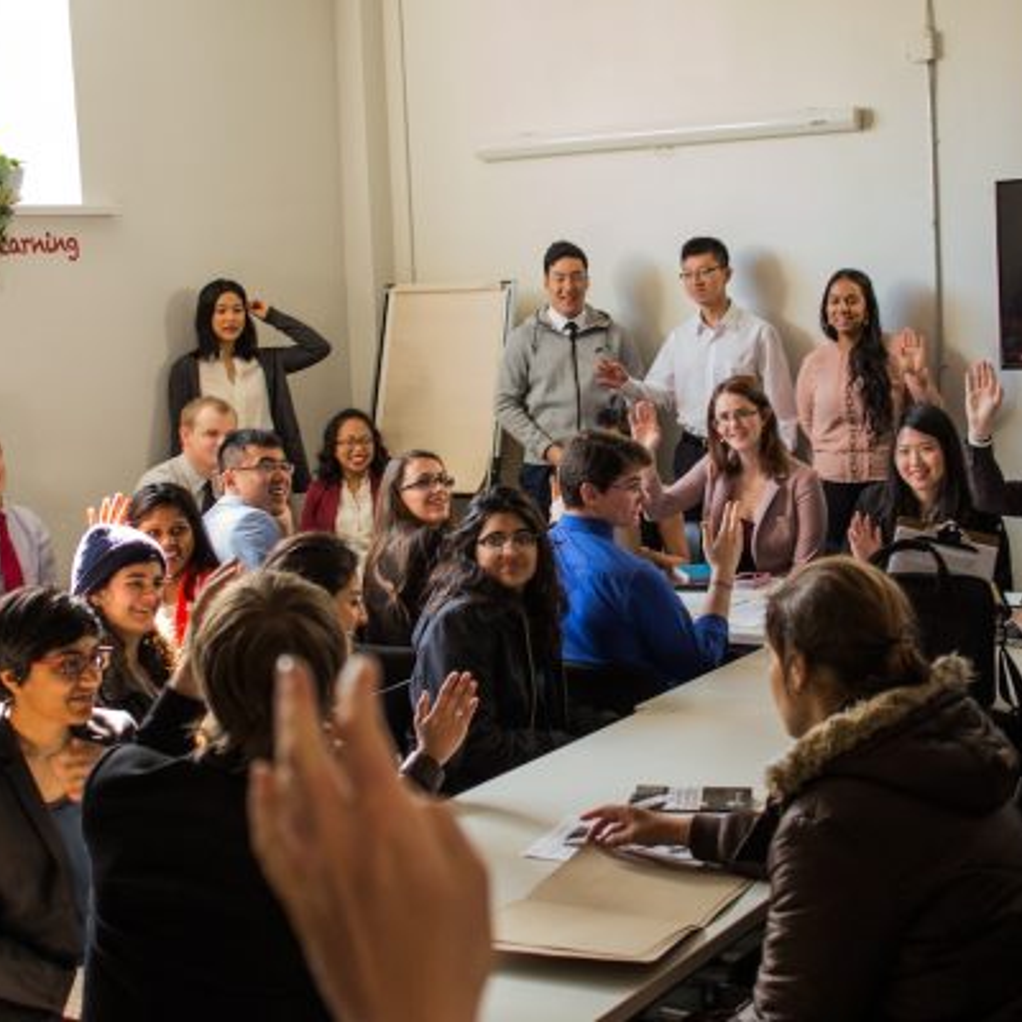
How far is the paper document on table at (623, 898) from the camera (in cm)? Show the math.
Endpoints: (496, 947), (751, 882)
Real size ≈ 38.3 cm
Size in the image = √((751 − 496)² + (947 − 882)²) = 263 px
Focal length ≈ 1960 px
Depth = focal length × real size / size in the image = 1960 × 38.3 / 263 = 285.4 cm
